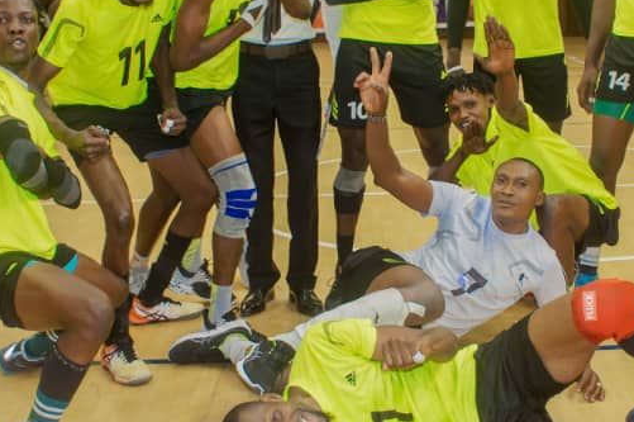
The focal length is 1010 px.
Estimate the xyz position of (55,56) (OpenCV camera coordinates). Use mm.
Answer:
(-1002, -593, 3927)

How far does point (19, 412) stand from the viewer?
3923 millimetres

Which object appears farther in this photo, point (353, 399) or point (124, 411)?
point (124, 411)

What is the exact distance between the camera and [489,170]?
15.1ft

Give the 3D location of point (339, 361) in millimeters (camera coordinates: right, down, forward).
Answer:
(74, 478, 3207)

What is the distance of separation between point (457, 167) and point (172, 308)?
1532mm

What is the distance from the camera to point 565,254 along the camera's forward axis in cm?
442

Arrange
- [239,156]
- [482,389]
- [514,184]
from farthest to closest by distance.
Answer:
[239,156] > [514,184] > [482,389]

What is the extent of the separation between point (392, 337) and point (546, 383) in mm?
502

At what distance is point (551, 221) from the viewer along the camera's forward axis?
4.38m

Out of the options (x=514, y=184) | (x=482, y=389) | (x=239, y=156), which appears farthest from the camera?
(x=239, y=156)

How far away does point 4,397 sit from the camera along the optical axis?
4.08m

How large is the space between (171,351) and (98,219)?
8.90 feet

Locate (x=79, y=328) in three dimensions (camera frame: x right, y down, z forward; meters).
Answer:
(-0.74, 0.37, 3.20)

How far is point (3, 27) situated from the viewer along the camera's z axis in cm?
349

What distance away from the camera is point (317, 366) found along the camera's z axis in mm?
3229

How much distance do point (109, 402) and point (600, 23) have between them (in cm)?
285

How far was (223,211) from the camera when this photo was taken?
4455mm

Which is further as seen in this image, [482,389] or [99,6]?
[99,6]

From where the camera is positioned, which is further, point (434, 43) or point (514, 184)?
point (434, 43)

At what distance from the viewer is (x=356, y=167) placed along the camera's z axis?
4.87 meters

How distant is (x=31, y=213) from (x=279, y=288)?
2.04 metres

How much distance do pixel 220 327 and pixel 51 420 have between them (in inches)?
46.1
